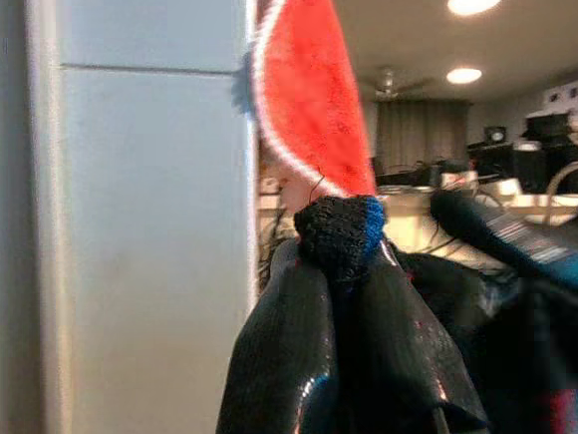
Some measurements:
farther from camera: the surface at (x=325, y=38) or the surface at (x=78, y=354)?
=> the surface at (x=325, y=38)
Find the distance between the surface at (x=80, y=158) and the camera.
=> 30.0 cm
Give the 3D distance separating the surface at (x=5, y=49) and the surface at (x=72, y=356).
=> 23.0 cm
whats closer to the camera the surface at (x=341, y=98) or the surface at (x=72, y=356)
=> the surface at (x=72, y=356)
Depth to the surface at (x=5, y=49), please.
=> 29.3 cm
Is the surface at (x=186, y=149) nearer than 60 cm to the camera or not? (yes/no)
=> yes
